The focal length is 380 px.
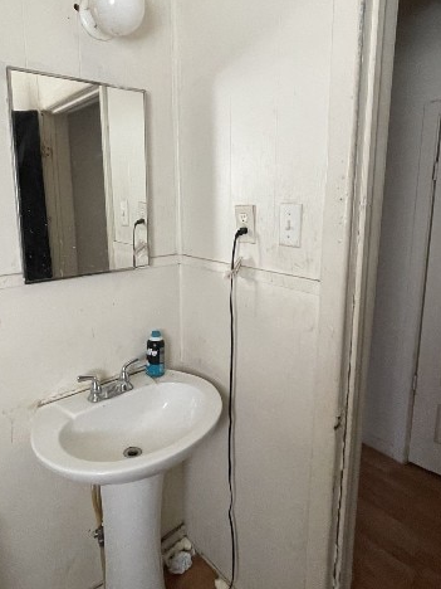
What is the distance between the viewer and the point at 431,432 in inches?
86.7

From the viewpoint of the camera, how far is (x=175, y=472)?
1.63m

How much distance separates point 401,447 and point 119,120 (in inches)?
88.5

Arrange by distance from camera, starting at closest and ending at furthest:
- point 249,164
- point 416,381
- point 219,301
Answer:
point 249,164
point 219,301
point 416,381

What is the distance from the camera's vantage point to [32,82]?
97cm

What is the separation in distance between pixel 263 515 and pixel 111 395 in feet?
2.11

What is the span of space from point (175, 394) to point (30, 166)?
33.7 inches

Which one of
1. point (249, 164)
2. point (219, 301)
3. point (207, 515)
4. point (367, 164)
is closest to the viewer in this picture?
point (367, 164)

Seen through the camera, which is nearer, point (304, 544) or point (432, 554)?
point (304, 544)

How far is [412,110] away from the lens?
198 centimetres

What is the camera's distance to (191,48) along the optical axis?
1203 mm

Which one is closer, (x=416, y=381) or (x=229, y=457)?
(x=229, y=457)

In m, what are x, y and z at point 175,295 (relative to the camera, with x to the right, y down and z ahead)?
(-0.18, -0.01, 1.45)

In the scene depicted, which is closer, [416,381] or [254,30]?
[254,30]

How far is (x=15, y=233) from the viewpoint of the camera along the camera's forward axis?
102 centimetres

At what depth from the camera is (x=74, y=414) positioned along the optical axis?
114 cm

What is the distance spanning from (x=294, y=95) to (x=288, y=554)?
1360 millimetres

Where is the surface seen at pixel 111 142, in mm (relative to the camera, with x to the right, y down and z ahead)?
(-357, -491, 1169)

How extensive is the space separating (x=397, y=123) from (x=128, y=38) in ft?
5.02

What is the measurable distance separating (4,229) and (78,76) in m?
0.51

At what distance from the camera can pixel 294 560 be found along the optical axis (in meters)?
1.27

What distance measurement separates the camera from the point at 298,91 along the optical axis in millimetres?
956

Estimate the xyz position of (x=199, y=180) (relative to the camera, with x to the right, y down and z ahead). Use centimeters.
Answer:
(-8, -40, 128)
